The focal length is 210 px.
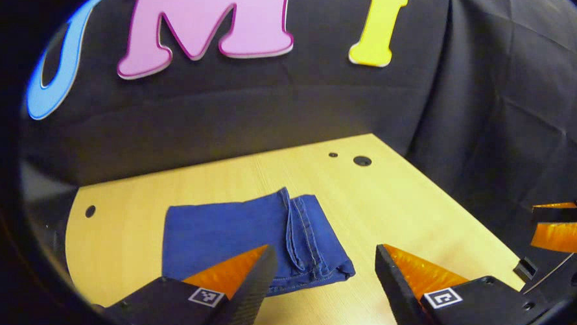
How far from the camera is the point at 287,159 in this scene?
1.890ft

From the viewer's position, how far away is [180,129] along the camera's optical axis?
0.438m

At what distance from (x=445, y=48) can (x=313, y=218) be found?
792 millimetres

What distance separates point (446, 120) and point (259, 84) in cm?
69.0

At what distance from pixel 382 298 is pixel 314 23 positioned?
60.2 centimetres

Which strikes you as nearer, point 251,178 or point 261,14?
point 261,14

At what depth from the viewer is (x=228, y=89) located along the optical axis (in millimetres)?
407

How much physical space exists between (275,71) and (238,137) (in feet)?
0.680

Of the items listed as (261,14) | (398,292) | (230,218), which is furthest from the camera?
(230,218)

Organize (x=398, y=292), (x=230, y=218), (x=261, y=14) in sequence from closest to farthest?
(x=398, y=292) → (x=261, y=14) → (x=230, y=218)

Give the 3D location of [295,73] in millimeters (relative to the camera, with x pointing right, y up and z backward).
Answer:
(8, 226, -429)

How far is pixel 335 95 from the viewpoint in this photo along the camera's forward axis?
50.8 cm

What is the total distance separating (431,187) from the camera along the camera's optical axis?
1.546 ft

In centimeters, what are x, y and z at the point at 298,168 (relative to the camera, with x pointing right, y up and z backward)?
(2.6, -1.8, -54.7)

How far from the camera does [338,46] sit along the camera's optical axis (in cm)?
40.1

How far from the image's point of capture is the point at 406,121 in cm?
68.1

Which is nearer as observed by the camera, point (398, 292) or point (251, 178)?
point (398, 292)

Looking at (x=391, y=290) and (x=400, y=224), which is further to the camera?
(x=400, y=224)

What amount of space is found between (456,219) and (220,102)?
636mm

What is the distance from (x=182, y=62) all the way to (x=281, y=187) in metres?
0.383

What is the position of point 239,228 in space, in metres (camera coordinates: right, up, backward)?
(-0.100, -0.145, -0.382)

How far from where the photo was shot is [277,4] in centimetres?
29.0

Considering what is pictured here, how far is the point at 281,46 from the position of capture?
364mm
